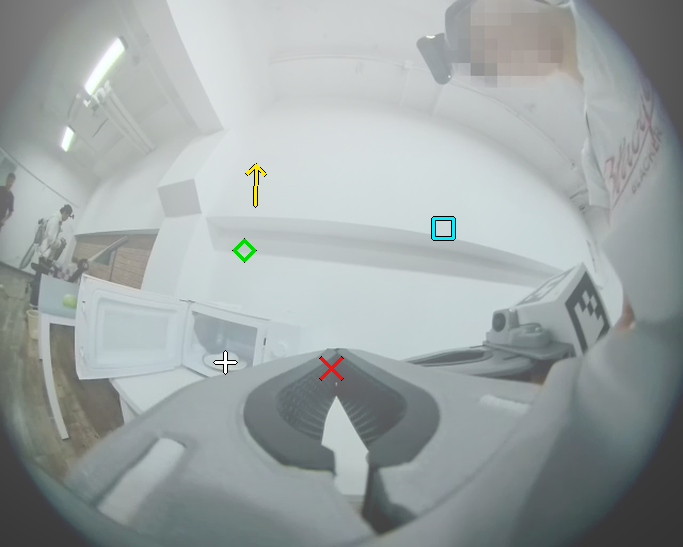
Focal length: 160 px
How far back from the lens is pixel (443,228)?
Around 760 mm.
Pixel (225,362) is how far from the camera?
Around 436 mm.
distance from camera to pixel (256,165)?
Around 883 mm.
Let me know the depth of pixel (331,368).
Around 92 mm.
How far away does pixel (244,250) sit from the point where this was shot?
Around 885 mm.
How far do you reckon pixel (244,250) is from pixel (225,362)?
Around 651 mm.
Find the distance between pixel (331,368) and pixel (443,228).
Around 921 mm.
